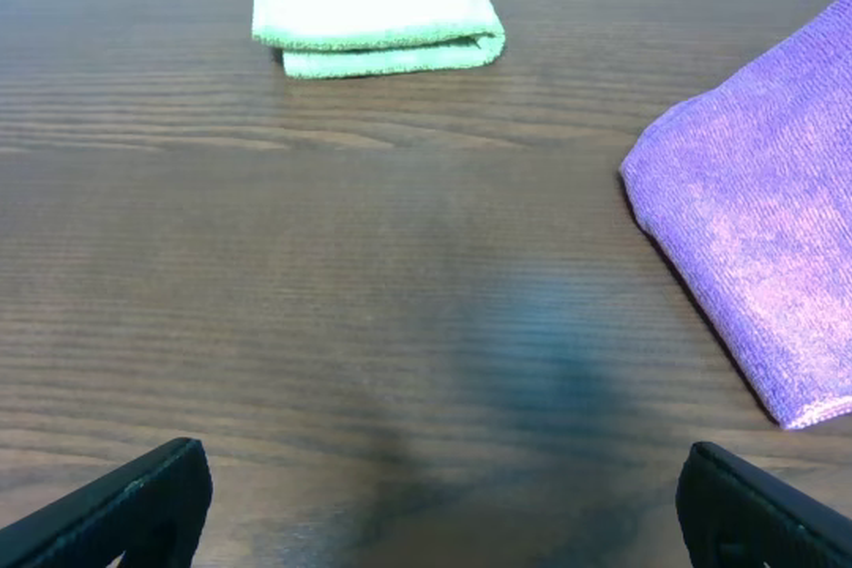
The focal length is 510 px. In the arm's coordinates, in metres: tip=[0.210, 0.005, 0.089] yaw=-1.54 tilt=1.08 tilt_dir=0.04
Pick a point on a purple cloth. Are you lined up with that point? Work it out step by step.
Purple cloth: at (780, 171)
Spot straight below the gripper: (441, 550)
Offset right in the picture: about 0.156 m
Offset up in the picture: about 0.152 m
Picture right, in the arm's axes = (cos(yaw), sin(yaw)) = (cos(-1.54), sin(-1.54)) = (0.031, -1.000)
Picture up, in the arm's axes = (-sin(yaw), cos(yaw)) = (1.000, 0.031)
Move = offset right * picture right + offset up * picture up = 0.156 * (0.031, -1.000) + 0.152 * (1.000, 0.031) = (0.157, -0.151) m
Goal = tip + move = (0.210, 0.005) + (0.157, -0.151) = (0.367, -0.146) m
Length of the move = sqrt(0.157^2 + (-0.151)^2) = 0.218 m
Lined up (within 0.02 m)? 0.218 >= 0.02, so no
